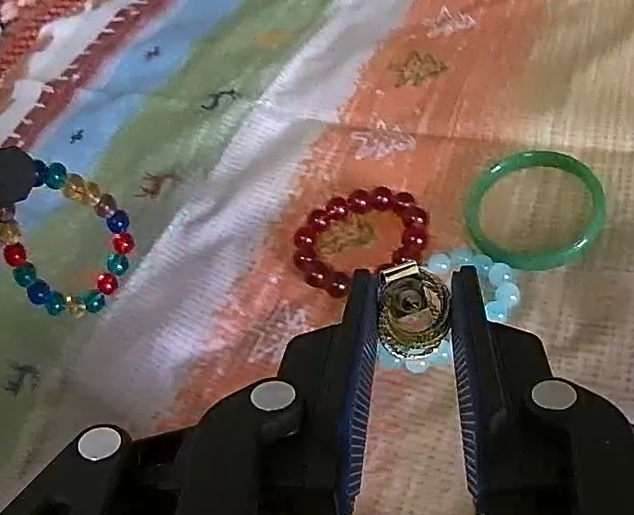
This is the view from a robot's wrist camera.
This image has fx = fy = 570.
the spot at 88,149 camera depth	0.432 metres
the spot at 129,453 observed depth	0.074 metres
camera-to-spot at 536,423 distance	0.074 metres
